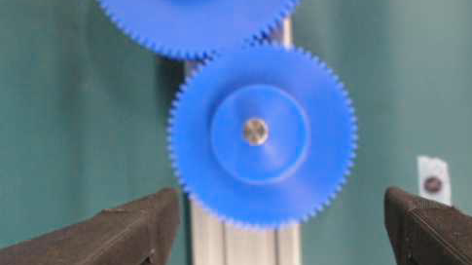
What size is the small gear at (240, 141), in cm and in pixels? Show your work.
True size ≈ 10.1 cm
Edges: (171, 158), (354, 115)
Size in the image = √((354 − 171)² + (158 − 115)²) = 188 px
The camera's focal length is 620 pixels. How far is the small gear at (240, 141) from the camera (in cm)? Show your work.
Depth = focal length × true size ÷ size in the image = 620 × 10.1 ÷ 188 = 33.3 cm
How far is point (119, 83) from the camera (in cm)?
39.0
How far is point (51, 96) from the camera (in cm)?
39.1
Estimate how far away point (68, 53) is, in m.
0.391
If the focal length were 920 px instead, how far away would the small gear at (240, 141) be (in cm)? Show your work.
Depth = focal length × true size ÷ size in the image = 920 × 10.1 ÷ 188 = 49.4 cm
